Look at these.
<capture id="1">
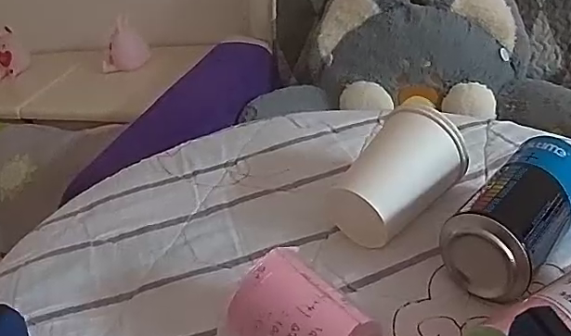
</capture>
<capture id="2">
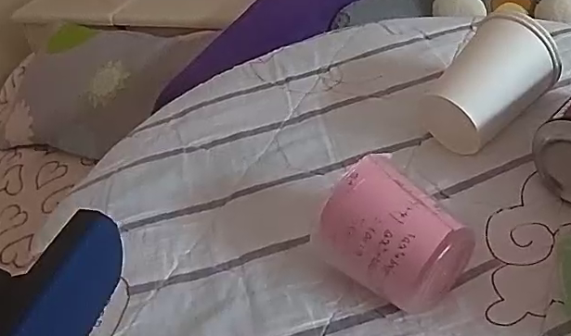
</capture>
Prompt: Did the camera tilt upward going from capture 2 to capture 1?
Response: yes

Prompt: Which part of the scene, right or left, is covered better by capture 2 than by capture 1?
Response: left

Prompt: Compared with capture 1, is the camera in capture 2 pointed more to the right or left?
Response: left

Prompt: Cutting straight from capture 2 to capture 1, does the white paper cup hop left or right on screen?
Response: left

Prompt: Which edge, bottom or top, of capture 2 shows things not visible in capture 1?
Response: bottom

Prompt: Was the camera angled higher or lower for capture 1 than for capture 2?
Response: higher

